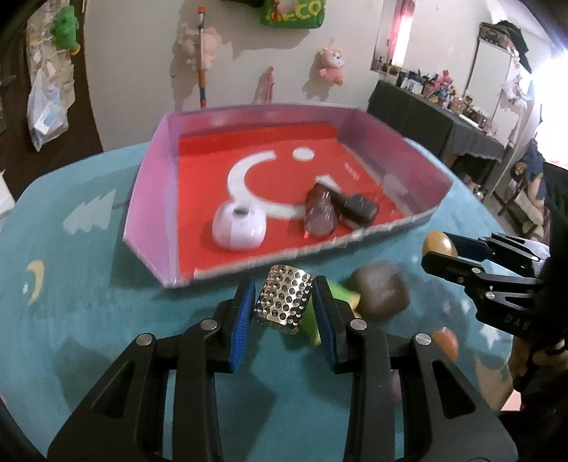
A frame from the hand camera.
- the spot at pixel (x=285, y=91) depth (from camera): 1.131 m
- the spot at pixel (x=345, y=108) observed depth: 0.323 m
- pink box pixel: (x=149, y=199)
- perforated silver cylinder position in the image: (x=284, y=304)
